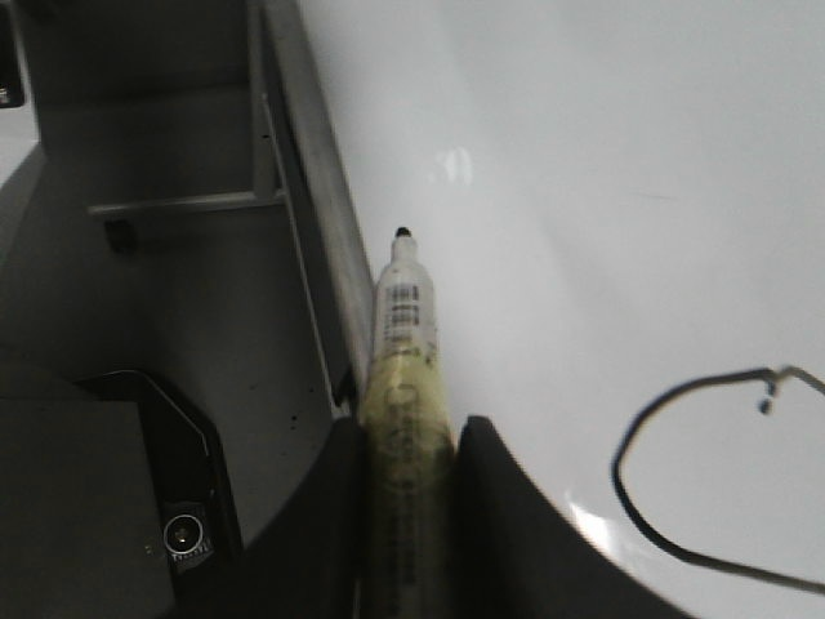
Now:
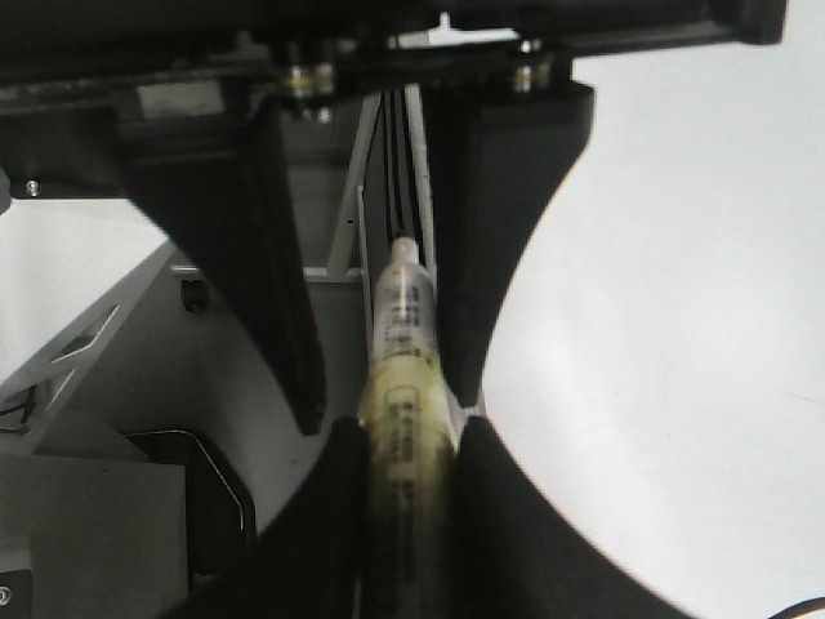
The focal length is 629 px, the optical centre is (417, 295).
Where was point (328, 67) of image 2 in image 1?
moved
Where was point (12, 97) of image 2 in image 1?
moved
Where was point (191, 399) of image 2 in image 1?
[135, 340]
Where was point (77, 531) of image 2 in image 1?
[21, 468]
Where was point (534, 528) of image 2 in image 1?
on the gripper
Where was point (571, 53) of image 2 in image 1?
moved
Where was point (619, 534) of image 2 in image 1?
[499, 353]
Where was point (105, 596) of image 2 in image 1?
[64, 527]
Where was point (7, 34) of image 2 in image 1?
moved
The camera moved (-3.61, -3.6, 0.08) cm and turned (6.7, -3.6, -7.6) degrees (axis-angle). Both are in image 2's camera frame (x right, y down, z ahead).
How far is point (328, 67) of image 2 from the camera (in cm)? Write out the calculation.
In image 1: it moved, so can't triangulate
Depth by eye: about 10.1 cm
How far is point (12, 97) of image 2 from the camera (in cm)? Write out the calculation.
In image 1: it moved, so can't triangulate
Depth by eye: about 9.6 cm
